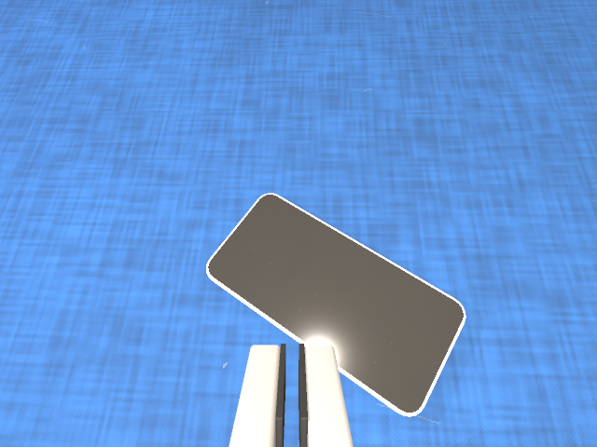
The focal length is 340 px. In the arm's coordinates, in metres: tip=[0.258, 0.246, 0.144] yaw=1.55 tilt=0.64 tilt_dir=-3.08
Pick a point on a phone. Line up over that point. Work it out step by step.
Phone: pixel (340, 300)
Where the gripper would land if lowered vertically: (298, 367)
Offset right in the image ~ 0.026 m
Offset up in the image ~ 0.039 m
Image right, in the arm's axes = (cos(yaw), sin(yaw)) = (cos(1.55), sin(1.55)) = (0.021, 1.000)
Image up, in the arm's axes = (-sin(yaw), cos(yaw)) = (-1.000, 0.021)
Move = offset right * image right + offset up * image up = 0.026 * (0.021, 1.000) + 0.039 * (-1.000, 0.021) = (-0.038, 0.027) m
Goal = tip + move = (0.258, 0.246) + (-0.038, 0.027) = (0.220, 0.273) m
Length of the move = sqrt((-0.038)**2 + 0.027**2) = 0.047 m
Lined up to begin with (within 0.02 m)? 0.047 >= 0.02, so no
